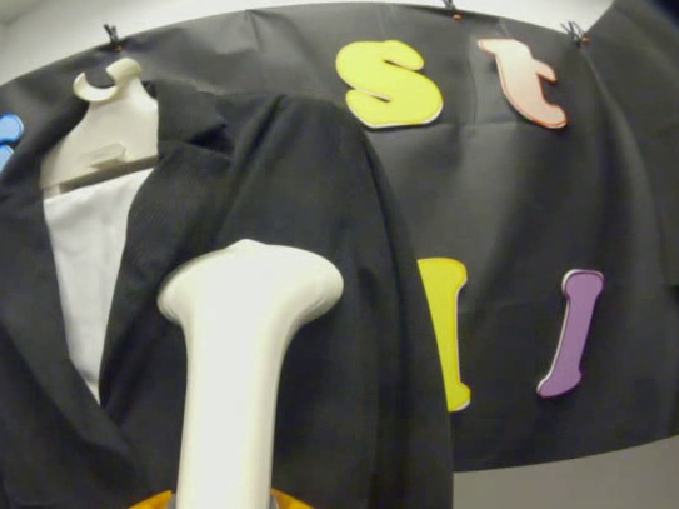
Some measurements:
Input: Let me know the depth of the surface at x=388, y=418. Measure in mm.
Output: I'd say 271 millimetres.
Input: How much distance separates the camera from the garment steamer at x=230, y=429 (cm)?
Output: Maybe 11.4 centimetres.
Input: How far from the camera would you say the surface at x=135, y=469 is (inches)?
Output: The surface at x=135, y=469 sits about 8.5 inches away.
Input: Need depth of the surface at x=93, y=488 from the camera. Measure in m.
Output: It's 0.217 metres away.
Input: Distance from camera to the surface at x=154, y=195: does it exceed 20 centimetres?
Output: Yes
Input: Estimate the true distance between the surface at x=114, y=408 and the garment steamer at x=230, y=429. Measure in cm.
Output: ~18.2 centimetres
